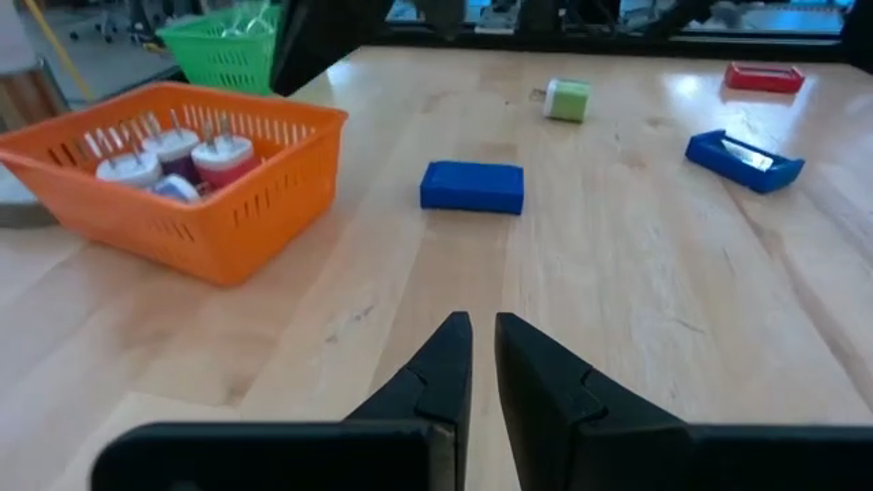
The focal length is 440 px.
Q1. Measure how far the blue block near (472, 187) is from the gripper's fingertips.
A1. Estimated at 0.162 m.

